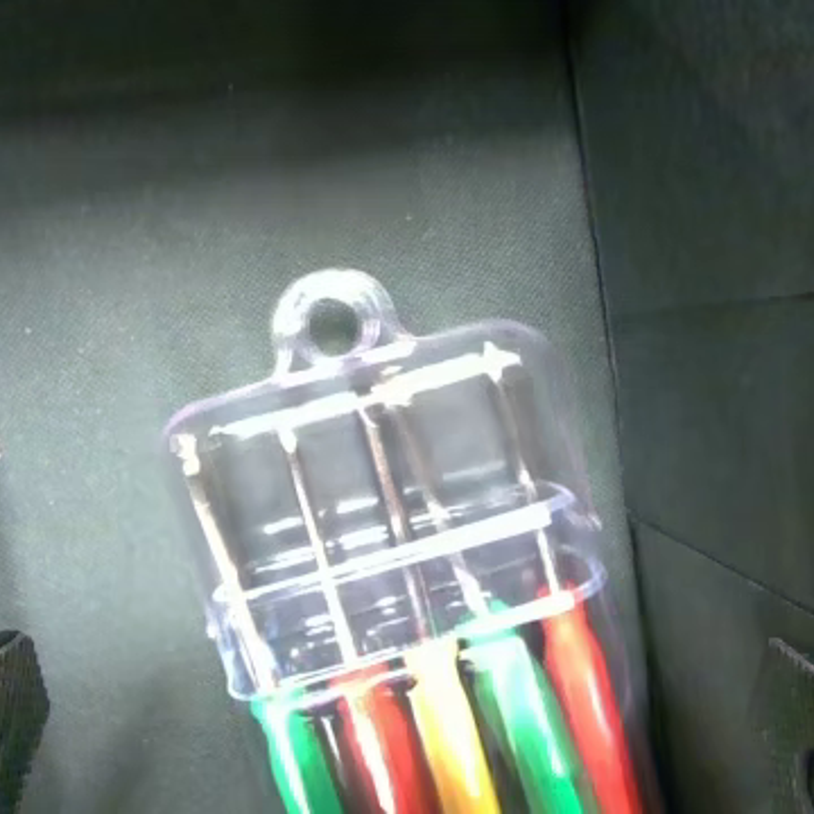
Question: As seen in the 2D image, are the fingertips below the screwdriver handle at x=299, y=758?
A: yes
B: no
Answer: B

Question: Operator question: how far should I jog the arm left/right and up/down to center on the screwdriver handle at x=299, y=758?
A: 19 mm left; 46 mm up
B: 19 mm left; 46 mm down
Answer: B

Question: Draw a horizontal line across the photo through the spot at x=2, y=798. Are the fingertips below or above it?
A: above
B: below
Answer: A

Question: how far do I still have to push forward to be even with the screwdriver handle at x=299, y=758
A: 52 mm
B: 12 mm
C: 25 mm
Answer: C

